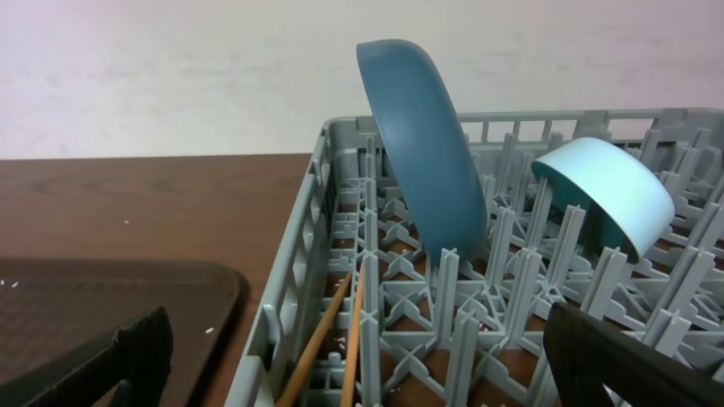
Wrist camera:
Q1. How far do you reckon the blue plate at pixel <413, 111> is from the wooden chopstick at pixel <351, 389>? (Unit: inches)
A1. I get 7.1in.

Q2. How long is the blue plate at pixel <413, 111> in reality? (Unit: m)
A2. Roughly 0.162m.

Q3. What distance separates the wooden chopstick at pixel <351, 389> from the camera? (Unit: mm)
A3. That's 234mm.

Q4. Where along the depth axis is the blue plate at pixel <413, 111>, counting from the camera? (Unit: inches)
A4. 8.9in from the camera.

